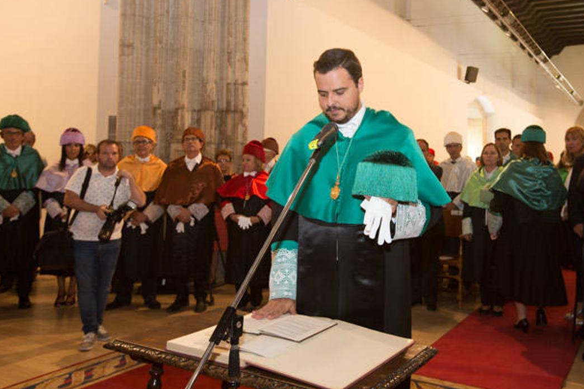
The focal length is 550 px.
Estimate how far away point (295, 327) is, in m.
1.70
